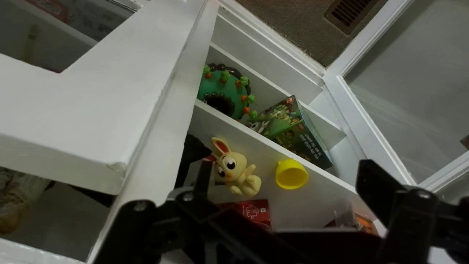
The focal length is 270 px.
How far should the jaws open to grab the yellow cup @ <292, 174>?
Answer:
60 mm
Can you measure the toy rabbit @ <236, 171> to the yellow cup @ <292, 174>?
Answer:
109 mm
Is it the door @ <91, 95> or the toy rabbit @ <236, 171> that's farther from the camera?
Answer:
The toy rabbit
